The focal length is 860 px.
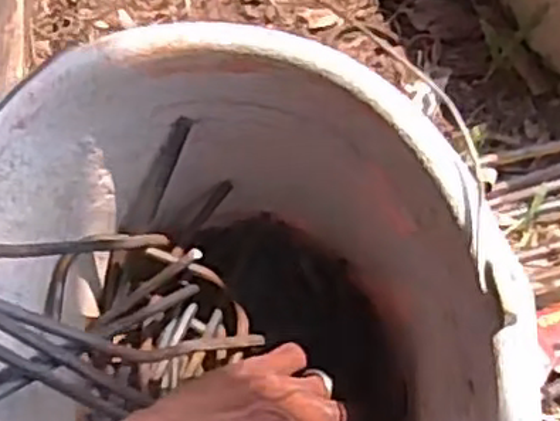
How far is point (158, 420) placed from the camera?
0.363 m

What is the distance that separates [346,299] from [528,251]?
138 millimetres

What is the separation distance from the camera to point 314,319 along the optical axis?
1.699 feet

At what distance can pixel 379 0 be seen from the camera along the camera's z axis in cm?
66.9

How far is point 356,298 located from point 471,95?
19.9cm

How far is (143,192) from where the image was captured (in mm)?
471

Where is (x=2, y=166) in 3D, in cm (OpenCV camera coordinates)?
(-12.9, -2.1, 39.6)

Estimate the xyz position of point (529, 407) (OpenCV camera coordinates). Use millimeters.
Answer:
(92, 72, 325)

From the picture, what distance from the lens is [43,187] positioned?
0.425 metres

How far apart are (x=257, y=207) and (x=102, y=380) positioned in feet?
0.477

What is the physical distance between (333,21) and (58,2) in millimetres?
217

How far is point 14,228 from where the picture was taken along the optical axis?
41.8cm

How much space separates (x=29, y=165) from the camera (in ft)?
1.345

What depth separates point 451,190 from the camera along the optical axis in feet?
1.154

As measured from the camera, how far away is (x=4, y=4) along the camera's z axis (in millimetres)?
628

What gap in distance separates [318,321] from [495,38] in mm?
259

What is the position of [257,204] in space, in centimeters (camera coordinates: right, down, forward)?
(-1.4, -0.4, 50.9)
